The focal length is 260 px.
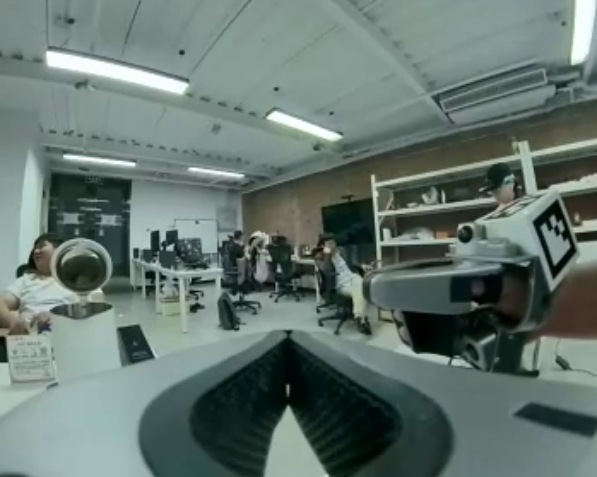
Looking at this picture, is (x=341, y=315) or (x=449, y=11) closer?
(x=449, y=11)

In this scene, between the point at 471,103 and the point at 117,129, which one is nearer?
the point at 471,103

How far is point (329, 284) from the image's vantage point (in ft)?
10.40

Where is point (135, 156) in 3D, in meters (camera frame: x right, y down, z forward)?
(-2.913, -1.420, 3.975)

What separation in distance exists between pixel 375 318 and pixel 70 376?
134.95 inches

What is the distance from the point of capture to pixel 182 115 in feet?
10.33

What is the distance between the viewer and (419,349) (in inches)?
9.03

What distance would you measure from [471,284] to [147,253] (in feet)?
16.55

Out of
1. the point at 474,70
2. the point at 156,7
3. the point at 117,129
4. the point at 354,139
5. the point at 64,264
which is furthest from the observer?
the point at 354,139

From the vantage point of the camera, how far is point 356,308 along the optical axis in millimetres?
2833

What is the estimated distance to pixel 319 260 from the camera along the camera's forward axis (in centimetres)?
318.7

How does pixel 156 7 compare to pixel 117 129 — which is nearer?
pixel 156 7

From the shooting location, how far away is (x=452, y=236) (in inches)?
120.30

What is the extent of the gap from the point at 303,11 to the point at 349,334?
3.23 metres

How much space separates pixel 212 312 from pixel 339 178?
319.0cm

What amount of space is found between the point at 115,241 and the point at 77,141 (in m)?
2.24

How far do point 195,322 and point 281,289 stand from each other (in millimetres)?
2051

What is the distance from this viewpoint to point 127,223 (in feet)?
15.79

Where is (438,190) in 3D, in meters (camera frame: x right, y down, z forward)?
(1.990, -0.642, 3.365)

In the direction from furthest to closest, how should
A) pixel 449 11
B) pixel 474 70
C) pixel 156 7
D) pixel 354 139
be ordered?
pixel 354 139 → pixel 474 70 → pixel 449 11 → pixel 156 7

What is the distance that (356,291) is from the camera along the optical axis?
2896 mm

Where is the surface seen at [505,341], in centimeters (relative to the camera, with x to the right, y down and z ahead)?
(17.0, 8.9, 17.8)

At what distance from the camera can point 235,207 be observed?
5416 mm
